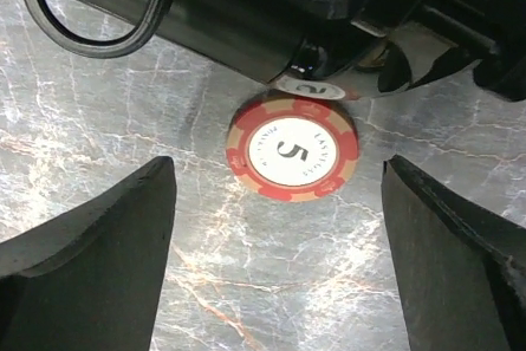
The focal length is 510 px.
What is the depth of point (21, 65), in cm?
14.4
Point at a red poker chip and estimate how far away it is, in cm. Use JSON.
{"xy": [291, 136], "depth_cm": 15.0}
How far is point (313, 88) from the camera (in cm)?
12.0
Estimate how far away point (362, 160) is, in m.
0.16
